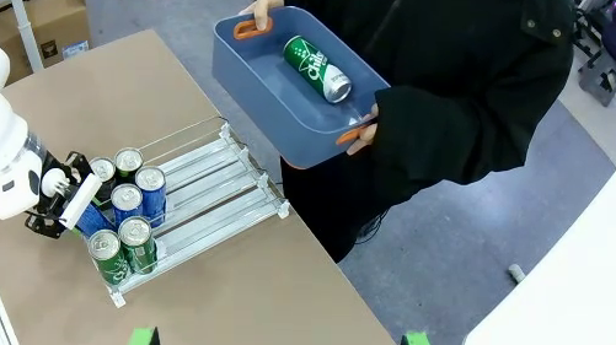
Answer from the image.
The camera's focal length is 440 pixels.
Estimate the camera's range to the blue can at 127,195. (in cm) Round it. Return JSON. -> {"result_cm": 70}
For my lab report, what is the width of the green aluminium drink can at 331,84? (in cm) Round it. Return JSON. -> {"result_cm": 5}
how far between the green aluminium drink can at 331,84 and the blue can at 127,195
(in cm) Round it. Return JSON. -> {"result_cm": 38}
